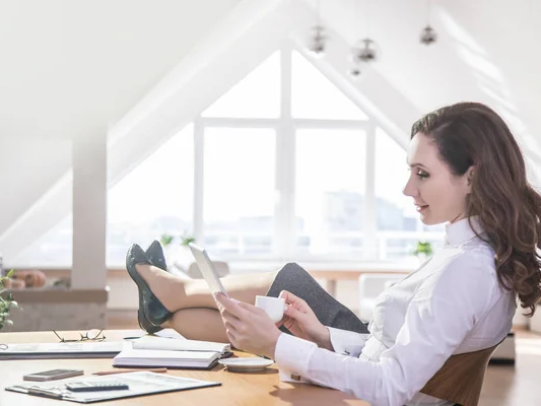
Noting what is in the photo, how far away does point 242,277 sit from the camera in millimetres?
2499

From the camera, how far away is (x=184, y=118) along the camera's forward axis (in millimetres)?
9045

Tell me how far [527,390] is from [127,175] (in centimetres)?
529

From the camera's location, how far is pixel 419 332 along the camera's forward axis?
5.44 feet

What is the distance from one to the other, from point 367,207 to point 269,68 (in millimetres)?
1906

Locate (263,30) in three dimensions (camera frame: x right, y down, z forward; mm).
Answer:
(-74, -1791, 8804)

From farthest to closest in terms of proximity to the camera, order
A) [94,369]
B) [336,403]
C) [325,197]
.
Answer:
[325,197] → [94,369] → [336,403]

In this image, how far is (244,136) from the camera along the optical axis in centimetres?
936

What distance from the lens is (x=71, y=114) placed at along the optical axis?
16.8 feet

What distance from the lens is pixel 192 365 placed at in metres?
1.84

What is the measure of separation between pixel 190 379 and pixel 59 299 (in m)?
3.55

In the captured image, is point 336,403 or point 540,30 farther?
point 540,30

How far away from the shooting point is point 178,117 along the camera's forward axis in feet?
29.2

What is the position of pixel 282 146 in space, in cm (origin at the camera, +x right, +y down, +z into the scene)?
(13, -62, 935)

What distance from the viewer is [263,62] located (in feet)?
30.6

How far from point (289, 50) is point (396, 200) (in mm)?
2070

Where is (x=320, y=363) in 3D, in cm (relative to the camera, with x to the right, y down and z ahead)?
(10, 32, 167)

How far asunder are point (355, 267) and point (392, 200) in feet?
3.41

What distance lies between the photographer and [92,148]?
5.12 m

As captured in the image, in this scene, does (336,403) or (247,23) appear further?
(247,23)

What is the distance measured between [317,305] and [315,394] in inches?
26.0

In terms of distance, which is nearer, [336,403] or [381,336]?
[336,403]

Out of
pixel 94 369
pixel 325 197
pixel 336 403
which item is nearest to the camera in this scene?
pixel 336 403
